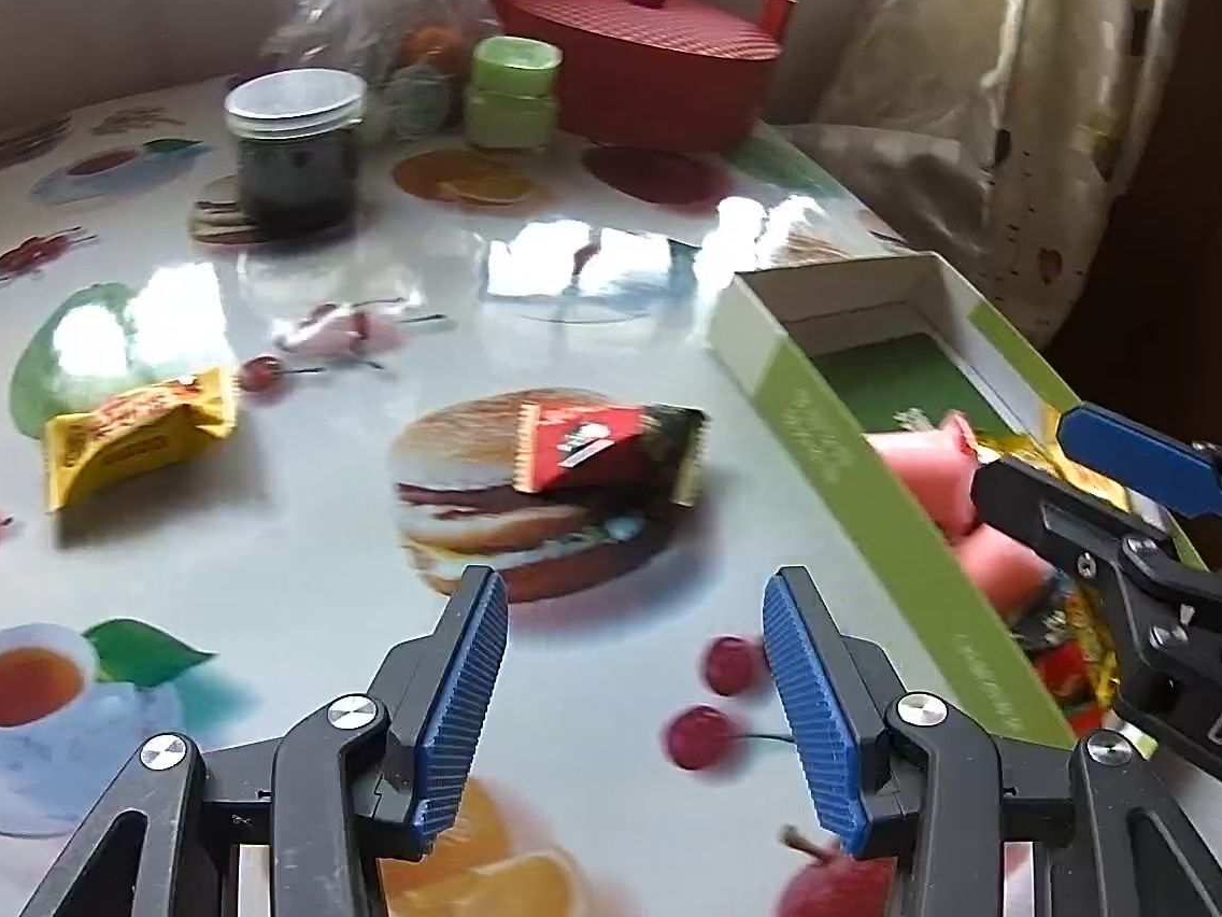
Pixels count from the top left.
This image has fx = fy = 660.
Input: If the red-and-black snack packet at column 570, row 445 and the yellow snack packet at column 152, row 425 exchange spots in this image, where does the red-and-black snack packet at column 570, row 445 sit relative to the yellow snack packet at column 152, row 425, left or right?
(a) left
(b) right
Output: a
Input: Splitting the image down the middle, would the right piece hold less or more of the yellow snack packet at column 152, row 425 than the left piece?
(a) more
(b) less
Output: b
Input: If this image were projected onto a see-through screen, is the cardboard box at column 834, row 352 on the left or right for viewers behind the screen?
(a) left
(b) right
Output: a
